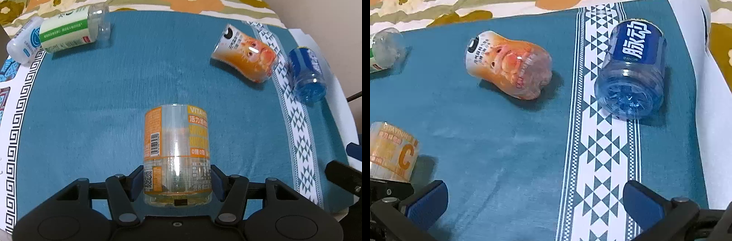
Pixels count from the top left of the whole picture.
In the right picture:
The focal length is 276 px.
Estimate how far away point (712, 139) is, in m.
0.186
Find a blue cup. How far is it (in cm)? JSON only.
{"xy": [634, 69], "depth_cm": 22.2}
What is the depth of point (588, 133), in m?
0.266
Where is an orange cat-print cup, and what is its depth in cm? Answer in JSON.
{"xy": [509, 65], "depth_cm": 26.4}
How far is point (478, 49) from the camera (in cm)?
28.7
